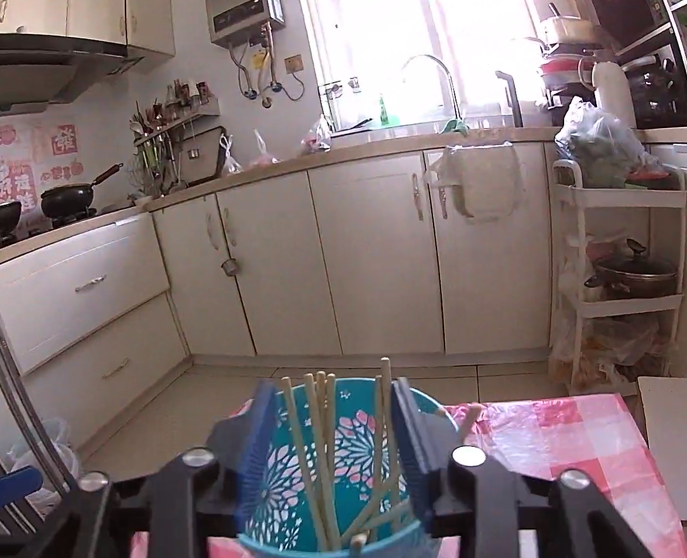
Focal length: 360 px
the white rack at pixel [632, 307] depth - 0.703 m
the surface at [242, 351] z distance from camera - 1.436 m
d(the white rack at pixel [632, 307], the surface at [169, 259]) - 1.615 m
